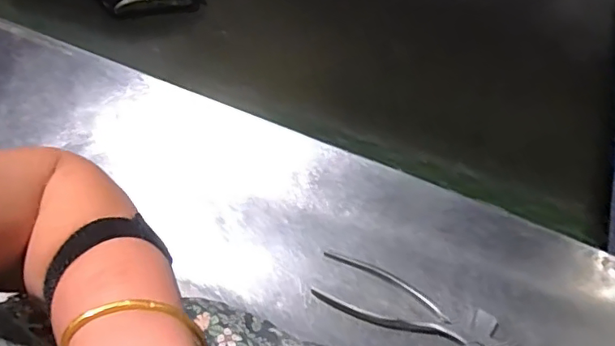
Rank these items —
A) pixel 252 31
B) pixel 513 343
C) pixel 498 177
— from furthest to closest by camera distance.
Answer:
1. pixel 252 31
2. pixel 498 177
3. pixel 513 343

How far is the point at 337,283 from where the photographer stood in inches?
22.20

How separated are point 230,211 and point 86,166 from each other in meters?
0.26

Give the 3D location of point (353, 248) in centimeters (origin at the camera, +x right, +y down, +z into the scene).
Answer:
(4.4, 7.8, 58.5)

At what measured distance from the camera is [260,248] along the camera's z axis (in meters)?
0.57

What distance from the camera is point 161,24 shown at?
72.6 centimetres

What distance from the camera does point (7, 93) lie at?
58.2 centimetres

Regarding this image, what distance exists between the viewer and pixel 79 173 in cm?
33.2

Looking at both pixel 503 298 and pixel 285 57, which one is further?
pixel 285 57

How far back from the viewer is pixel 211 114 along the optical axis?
0.61 meters

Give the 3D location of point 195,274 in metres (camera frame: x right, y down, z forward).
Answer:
(-0.121, 0.106, 0.561)

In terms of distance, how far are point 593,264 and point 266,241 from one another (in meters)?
0.33

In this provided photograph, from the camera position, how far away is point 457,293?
1.883ft

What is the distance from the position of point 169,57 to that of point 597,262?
0.54 metres

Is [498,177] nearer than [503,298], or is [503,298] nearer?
[503,298]

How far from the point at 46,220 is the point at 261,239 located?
0.29 meters

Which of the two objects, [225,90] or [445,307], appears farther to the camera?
[225,90]

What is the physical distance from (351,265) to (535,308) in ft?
0.59

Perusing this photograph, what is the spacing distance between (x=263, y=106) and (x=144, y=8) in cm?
23.1

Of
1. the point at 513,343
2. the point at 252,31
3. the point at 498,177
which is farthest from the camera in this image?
the point at 252,31

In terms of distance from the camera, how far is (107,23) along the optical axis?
721 mm

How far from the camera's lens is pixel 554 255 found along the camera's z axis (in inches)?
23.60

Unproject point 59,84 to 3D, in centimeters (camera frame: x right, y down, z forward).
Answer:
(-29.7, -10.5, 59.7)
